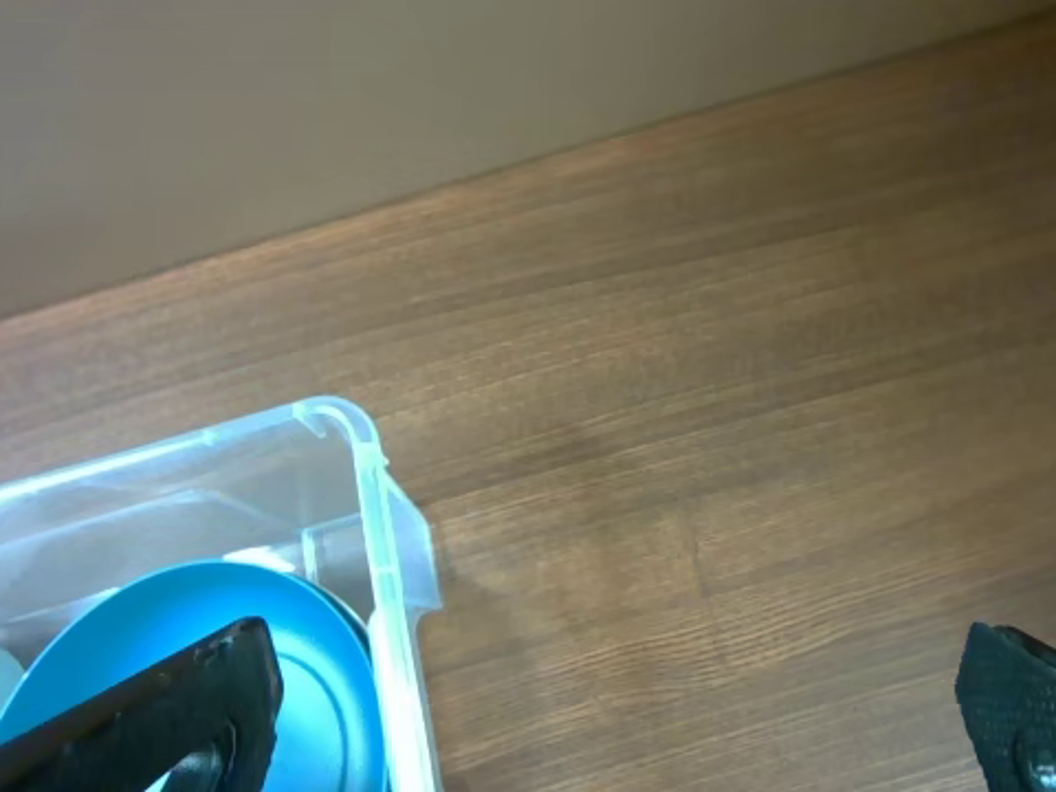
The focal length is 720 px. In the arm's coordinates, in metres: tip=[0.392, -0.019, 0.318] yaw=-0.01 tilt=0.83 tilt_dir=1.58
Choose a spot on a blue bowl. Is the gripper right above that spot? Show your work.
Blue bowl: pixel (181, 603)
Where the gripper would land: (648, 683)
Gap right in the image ~ -0.244 m
Gap up in the image ~ 0.036 m
Image right, in the arm's axes = (cos(yaw), sin(yaw)) = (cos(-0.01), sin(-0.01)) = (1.000, -0.010)
Image up, in the arm's axes = (-sin(yaw), cos(yaw)) = (0.010, 1.000)
Move = gap right * image right + gap up * image up = -0.244 * (1.000, -0.010) + 0.036 * (0.010, 1.000) = (-0.244, 0.038) m
Target = tip + move = (0.392, -0.019) + (-0.244, 0.038) = (0.148, 0.019) m
Distance to move = sqrt((-0.244)**2 + 0.038**2) = 0.247 m
Lined up (within 0.02 m)? 0.247 >= 0.02, so no
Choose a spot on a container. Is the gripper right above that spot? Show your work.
Container: pixel (262, 491)
Where the gripper would land: (648, 683)
Gap right in the image ~ -0.200 m
Gap up in the image ~ 0.090 m
Image right, in the arm's axes = (cos(yaw), sin(yaw)) = (cos(-0.01), sin(-0.01)) = (1.000, -0.010)
Image up, in the arm's axes = (-sin(yaw), cos(yaw)) = (0.010, 1.000)
Move = gap right * image right + gap up * image up = -0.200 * (1.000, -0.010) + 0.090 * (0.010, 1.000) = (-0.199, 0.092) m
Target = tip + move = (0.392, -0.019) + (-0.199, 0.092) = (0.193, 0.073) m
Distance to move = sqrt((-0.199)**2 + 0.092**2) = 0.219 m
Lined up (within 0.02 m)? 0.219 >= 0.02, so no
